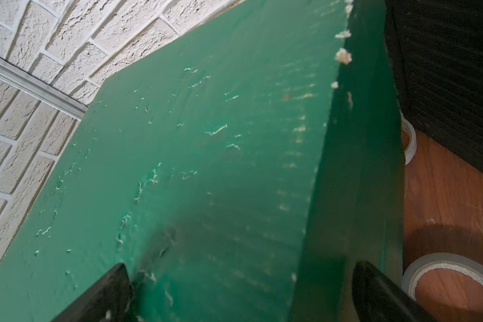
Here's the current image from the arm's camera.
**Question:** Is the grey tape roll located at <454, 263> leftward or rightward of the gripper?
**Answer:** Right.

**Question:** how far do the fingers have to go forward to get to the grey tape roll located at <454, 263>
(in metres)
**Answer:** About 0.113 metres.

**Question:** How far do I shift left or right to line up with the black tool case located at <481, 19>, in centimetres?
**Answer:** 16.2 centimetres right.

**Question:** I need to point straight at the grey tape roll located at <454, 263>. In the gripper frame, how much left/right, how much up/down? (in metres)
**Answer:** 0.235 metres right, 0.134 metres down.

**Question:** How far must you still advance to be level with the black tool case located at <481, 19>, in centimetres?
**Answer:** About 11.5 centimetres.

